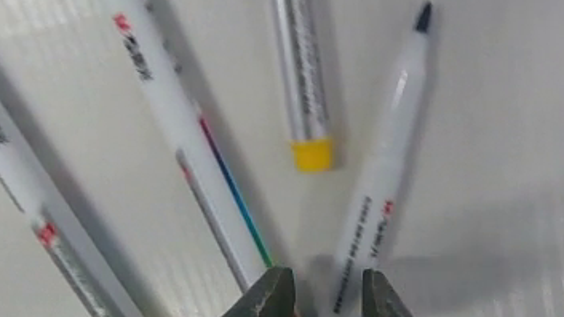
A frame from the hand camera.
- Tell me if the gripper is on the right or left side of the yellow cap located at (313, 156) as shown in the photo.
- Right.
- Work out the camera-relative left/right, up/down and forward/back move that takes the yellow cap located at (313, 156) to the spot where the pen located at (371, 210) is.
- 1.4 centimeters to the right; 1.3 centimeters down; 0.9 centimeters forward.
